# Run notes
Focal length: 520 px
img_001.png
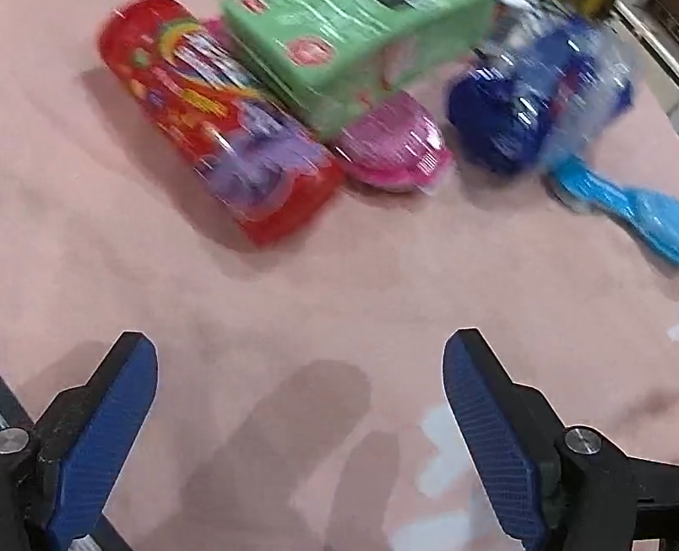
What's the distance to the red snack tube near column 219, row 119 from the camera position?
Its depth is about 0.132m.
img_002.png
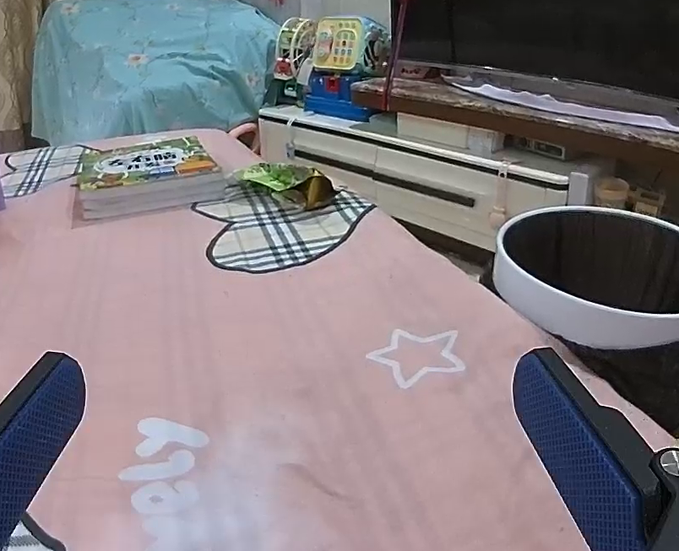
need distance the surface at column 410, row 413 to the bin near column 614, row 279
It's about 0.294m.
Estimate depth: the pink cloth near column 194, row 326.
I'd say 0.341m.
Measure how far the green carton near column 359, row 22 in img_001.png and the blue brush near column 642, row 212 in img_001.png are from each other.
Somewhere around 0.159m.
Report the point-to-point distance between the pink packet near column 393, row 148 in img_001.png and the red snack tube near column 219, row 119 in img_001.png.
About 0.061m, straight-line.
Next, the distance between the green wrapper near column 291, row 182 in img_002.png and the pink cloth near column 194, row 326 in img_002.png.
Best guess: 0.231m.
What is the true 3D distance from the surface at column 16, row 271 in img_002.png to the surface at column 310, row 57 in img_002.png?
1.580m
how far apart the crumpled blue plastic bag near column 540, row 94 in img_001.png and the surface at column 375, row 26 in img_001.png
It's about 0.076m.
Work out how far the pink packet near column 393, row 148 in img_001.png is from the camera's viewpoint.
Depth: 0.168m.
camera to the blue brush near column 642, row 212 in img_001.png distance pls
It's about 0.211m away.
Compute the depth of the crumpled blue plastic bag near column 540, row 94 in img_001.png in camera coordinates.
It's 0.179m away.
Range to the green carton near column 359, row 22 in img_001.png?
The green carton near column 359, row 22 in img_001.png sits about 0.141m away.
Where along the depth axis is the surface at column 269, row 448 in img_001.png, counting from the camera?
Looks like 0.123m.
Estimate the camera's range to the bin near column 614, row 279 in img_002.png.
Looks like 0.450m.
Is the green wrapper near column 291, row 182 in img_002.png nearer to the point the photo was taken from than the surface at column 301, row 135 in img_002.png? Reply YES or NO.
YES
